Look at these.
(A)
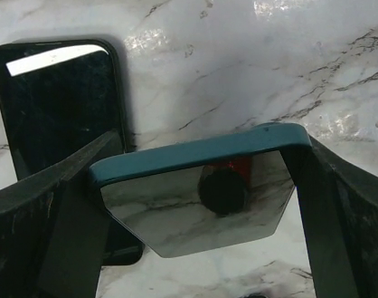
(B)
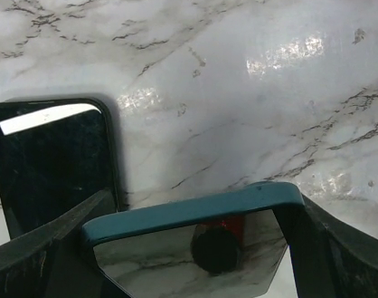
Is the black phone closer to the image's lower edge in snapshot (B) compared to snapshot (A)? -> yes
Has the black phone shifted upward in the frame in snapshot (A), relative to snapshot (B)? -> yes
